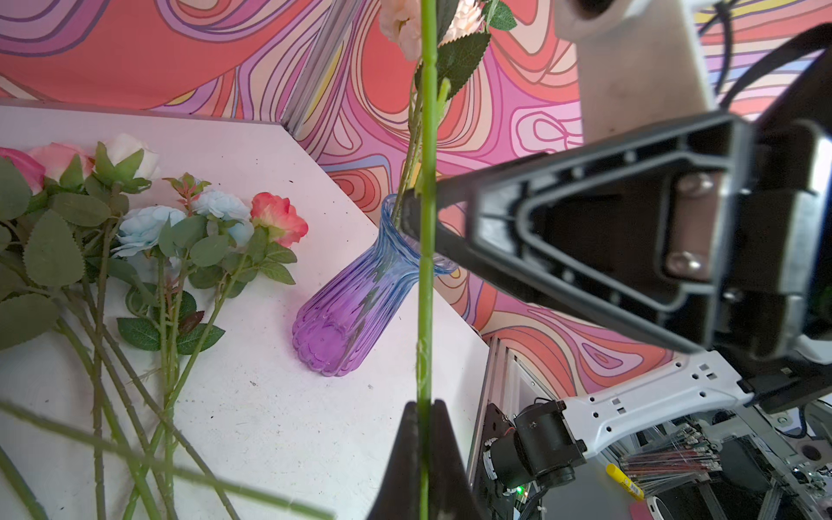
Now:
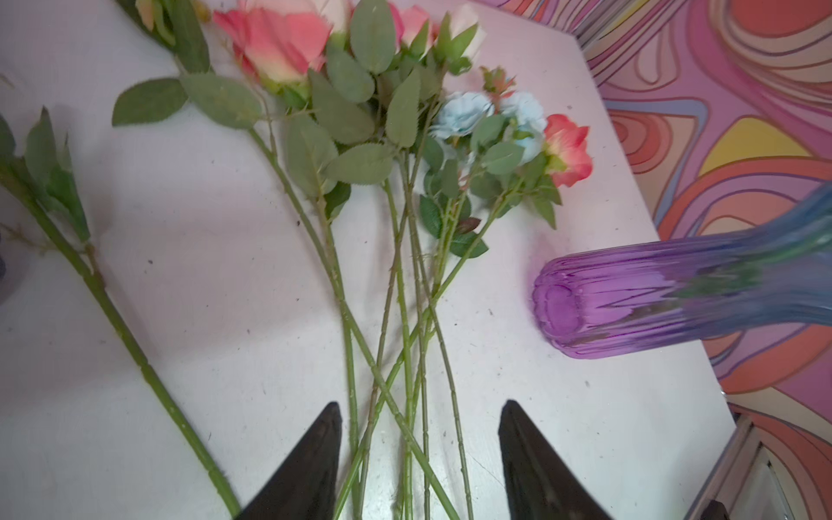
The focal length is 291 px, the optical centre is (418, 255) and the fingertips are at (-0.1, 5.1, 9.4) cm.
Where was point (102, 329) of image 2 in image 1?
out of view
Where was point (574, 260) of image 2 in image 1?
[320, 299]
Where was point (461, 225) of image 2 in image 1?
[185, 324]
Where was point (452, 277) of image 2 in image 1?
[185, 377]
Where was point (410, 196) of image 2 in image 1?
[102, 326]
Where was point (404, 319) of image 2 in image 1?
[128, 453]
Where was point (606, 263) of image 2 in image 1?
[341, 290]
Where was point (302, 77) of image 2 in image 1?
out of view
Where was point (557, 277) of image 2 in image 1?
[309, 320]
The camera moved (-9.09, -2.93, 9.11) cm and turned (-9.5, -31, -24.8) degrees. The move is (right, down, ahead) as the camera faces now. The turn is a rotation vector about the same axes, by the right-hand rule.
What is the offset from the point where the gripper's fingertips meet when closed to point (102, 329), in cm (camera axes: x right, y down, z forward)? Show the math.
In image 1: out of view, so can't triangulate
Estimated depth ≈ 16.4 cm
Right of the camera ≈ -17.9 cm
Down from the camera ≈ 3.9 cm
Offset = (right, down, depth) − fingertips = (-17.9, 3.9, 16.4) − (-0.1, 5.1, 9.4) = (-17.8, -1.2, 7.0) cm
Between the fingers? no
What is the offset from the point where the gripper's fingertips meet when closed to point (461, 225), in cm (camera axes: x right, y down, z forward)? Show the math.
In image 1: (185, 324)
Lens distortion: small
Corrected for the turn = (185, 324) rotated by (9.5, 31, 24.8) degrees = (379, 214)
Parallax in x = 379 − 461 = -82 px
Pixels from centre = 379 − 418 = -39 px
Depth = (focal length × move right − pixels from centre × move ahead) ÷ parallax = (291 × (-9.09) − (-39) × 9.11) ÷ (-82) = (-2645.19 − (-355.29)) ÷ (-82) = -2289.9 ÷ (-82) = 27.9 cm
Right of the camera ≈ 4.1 cm
Down from the camera ≈ -2.7 cm
Offset = (right, down, depth) − fingertips = (4.1, -2.7, 27.9) − (-0.1, 5.1, 9.4) = (4.2, -7.8, 18.5) cm
Between the fingers? no
